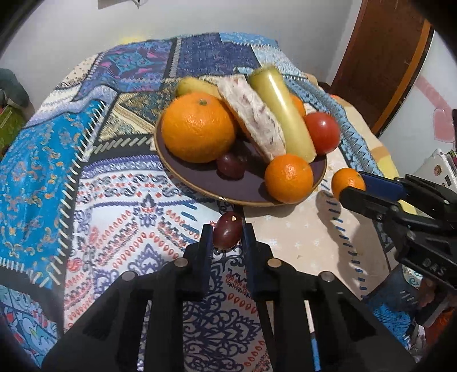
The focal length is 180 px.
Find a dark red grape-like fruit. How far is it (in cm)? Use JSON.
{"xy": [227, 235], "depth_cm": 11.7}
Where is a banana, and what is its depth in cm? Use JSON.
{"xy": [194, 86], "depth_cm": 17.6}
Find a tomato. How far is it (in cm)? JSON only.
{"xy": [323, 132], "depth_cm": 15.4}
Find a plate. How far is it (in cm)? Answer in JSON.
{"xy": [197, 176], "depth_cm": 14.2}
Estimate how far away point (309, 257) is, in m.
0.131
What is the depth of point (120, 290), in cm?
5.4
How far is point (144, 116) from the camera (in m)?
0.205
